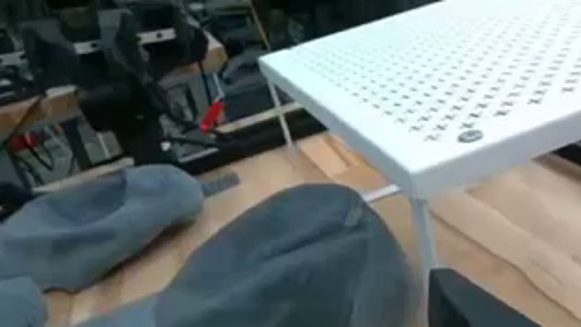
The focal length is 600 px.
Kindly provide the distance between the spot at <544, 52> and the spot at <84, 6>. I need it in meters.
0.438 m

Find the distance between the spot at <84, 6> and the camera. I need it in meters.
0.592 m

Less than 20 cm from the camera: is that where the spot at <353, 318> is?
no

